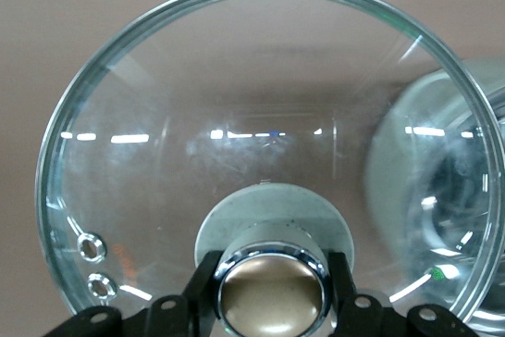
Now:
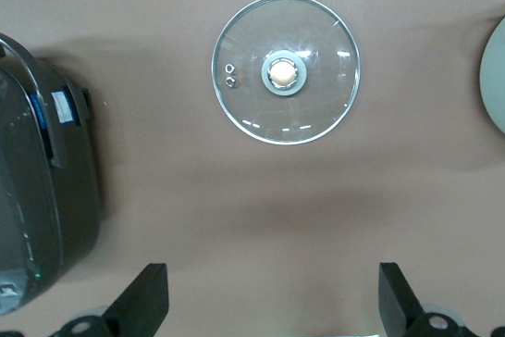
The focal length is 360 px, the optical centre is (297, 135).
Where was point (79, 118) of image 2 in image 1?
out of view
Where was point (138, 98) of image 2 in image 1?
out of view
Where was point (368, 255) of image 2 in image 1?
out of view
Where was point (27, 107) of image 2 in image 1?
out of view
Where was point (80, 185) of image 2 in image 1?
out of view
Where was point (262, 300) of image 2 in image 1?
out of view
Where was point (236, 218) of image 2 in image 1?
[18, 316]
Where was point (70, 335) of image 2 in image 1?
on the gripper
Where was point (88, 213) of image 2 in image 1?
out of view
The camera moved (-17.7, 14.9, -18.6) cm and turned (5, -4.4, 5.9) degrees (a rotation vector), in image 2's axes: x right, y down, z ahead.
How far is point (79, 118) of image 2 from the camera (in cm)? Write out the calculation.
In image 1: out of view, so can't triangulate
Estimated depth ≈ 53.6 cm
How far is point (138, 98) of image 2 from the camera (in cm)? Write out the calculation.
In image 1: out of view, so can't triangulate
Estimated depth ≈ 59.4 cm
